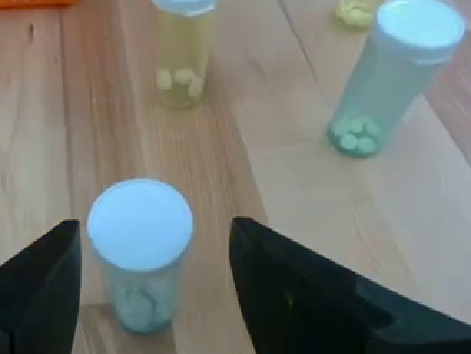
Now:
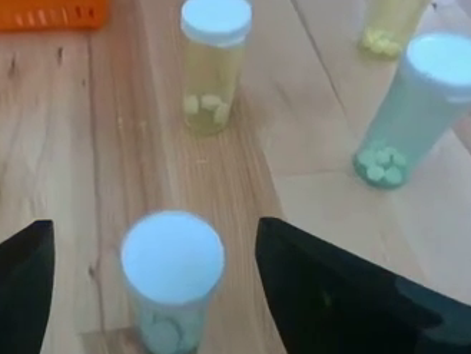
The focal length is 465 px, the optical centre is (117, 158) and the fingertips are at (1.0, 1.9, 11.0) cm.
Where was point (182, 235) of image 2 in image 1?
[151, 202]
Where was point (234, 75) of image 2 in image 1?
[205, 46]
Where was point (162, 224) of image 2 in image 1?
[131, 191]
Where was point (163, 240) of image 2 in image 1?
[132, 207]
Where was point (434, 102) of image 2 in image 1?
[403, 66]
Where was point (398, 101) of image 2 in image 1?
[369, 67]
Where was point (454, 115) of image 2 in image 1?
[424, 80]
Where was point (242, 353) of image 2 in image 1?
[217, 325]
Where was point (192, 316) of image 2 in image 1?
[163, 286]
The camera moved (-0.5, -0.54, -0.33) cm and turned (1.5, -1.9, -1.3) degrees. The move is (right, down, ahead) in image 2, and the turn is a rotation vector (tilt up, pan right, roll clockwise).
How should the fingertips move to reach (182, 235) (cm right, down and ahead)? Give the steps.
In image 1: (151, 202)
Lens distortion: small
Without the rotation = (151, 202) rotated by (-1.5, 1.9, 1.3) degrees = (166, 215)
Parallax in y = 215 - 235 = -20 px
Pixels from centre = 215 - 158 = 57 px
Depth = (focal length * move down - pixels from centre * move ahead) / parallax = (465 * (-0.54) - 57 * (-0.33)) / (-20) = (-251.1 - (-18.81)) / (-20) = -232.29 / (-20) = 11.6 cm
Right of the camera = (x - centre x) * depth / focal length = (182 - 117) * 11.6 / 465 = 1.6 cm
Down from the camera = (y - centre y) * depth / focal length = (235 - 158) * 11.6 / 465 = 1.9 cm
Offset = (right, down, depth) - fingertips = (1.6, 1.9, 11.6) - (1.0, 1.9, 11.0) = (0.6, 0.0, 0.6) cm
Between the fingers? maybe
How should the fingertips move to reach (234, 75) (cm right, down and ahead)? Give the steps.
In image 1: (205, 46)
Lens distortion: small
Without the rotation = (205, 46) rotated by (-1.5, 1.9, 1.3) degrees = (223, 60)
Parallax in y = 60 - 75 = -15 px
Pixels from centre = 60 - 158 = -98 px
Depth = (focal length * move down - pixels from centre * move ahead) / parallax = (465 * (-0.54) - (-98) * (-0.33)) / (-15) = (-251.1 - 32.34) / (-15) = -283.44 / (-15) = 18.9 cm
Right of the camera = (x - centre x) * depth / focal length = (234 - 117) * 18.9 / 465 = 4.8 cm
Down from the camera = (y - centre y) * depth / focal length = (75 - 158) * 18.9 / 465 = -3.4 cm
Offset = (right, down, depth) - fingertips = (4.8, -3.4, 18.9) - (1.0, 1.9, 11.0) = (3.8, -5.3, 7.9) cm
Between the fingers? no
